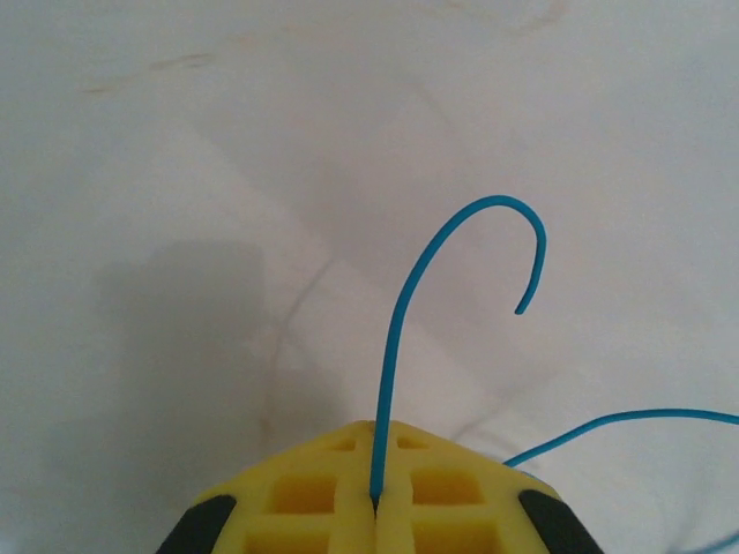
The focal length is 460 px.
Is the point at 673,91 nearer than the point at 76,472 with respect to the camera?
No

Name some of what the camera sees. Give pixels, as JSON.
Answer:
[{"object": "blue cable", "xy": [394, 334]}]

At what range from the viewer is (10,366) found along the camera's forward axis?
81 mm

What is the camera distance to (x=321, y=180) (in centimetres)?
10.3

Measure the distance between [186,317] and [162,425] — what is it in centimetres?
2.2

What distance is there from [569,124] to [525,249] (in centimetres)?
4.0

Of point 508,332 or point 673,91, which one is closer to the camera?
point 508,332

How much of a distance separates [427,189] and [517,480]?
0.069 meters

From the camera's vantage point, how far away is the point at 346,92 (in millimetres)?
105

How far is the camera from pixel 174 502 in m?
0.090

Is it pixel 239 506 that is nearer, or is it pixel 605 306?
pixel 239 506

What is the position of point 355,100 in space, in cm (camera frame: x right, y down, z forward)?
(-0.4, -4.1, 10.6)

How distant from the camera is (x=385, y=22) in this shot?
0.359ft

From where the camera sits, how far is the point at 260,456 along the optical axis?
0.315ft

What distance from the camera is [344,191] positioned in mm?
105

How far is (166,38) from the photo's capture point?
9.2 cm

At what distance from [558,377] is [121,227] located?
0.114m

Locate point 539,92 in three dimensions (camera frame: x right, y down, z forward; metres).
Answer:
(0.047, -0.051, 0.126)
